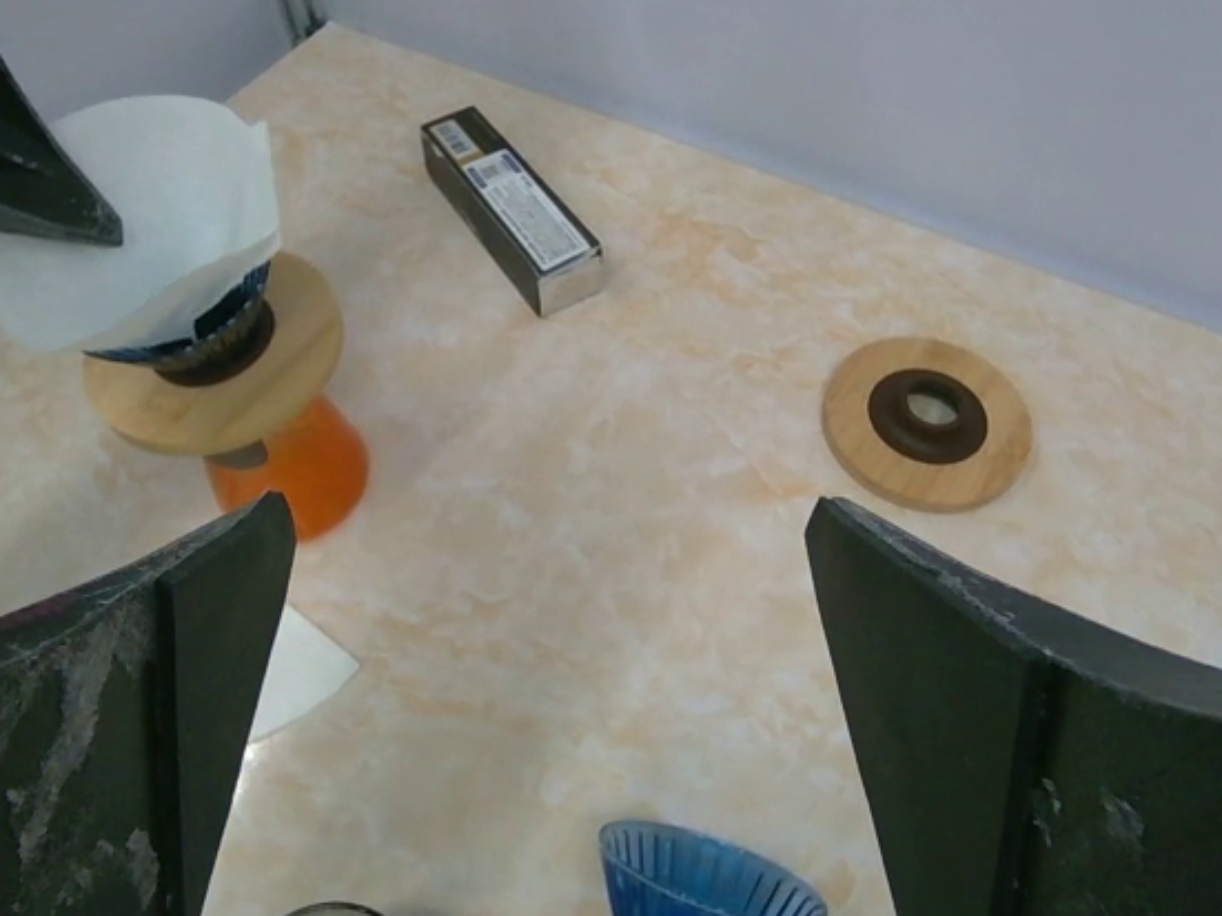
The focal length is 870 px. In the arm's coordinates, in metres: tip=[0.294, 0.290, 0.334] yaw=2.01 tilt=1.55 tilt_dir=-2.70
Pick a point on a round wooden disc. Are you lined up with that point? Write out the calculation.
Round wooden disc: at (934, 489)
Going straight down, the gripper lands at: (592, 872)
Error right in the picture ≈ 0.197 m
Error up in the picture ≈ 0.188 m
Picture right, in the arm's axes = (cos(yaw), sin(yaw)) = (cos(2.01), sin(2.01)) = (-0.425, 0.905)
Picture up, in the arm's axes = (-sin(yaw), cos(yaw)) = (-0.905, -0.425)
Move = error right * picture right + error up * picture up = 0.197 * (-0.425, 0.905) + 0.188 * (-0.905, -0.425) = (-0.254, 0.098) m
Target = tip + move = (0.294, 0.290) + (-0.254, 0.098) = (0.040, 0.388) m
Distance to move = sqrt((-0.254)^2 + 0.098^2) = 0.272 m
Lined up (within 0.02 m)? 0.272 >= 0.02, so no
